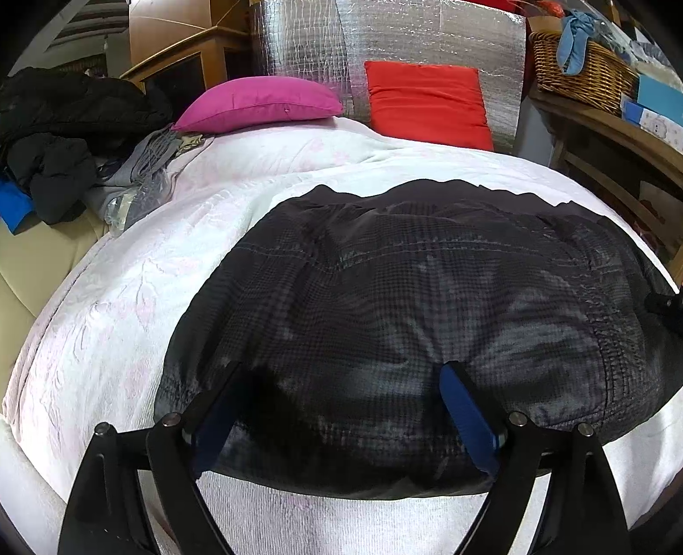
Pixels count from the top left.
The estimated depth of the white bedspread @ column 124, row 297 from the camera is 25 centimeters.
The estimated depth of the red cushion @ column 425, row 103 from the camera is 67 centimeters.
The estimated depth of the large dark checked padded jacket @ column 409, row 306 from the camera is 12 centimeters.
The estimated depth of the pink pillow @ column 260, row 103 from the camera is 46 centimeters.
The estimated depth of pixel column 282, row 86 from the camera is 48 centimeters.
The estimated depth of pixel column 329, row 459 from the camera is 9 centimeters.
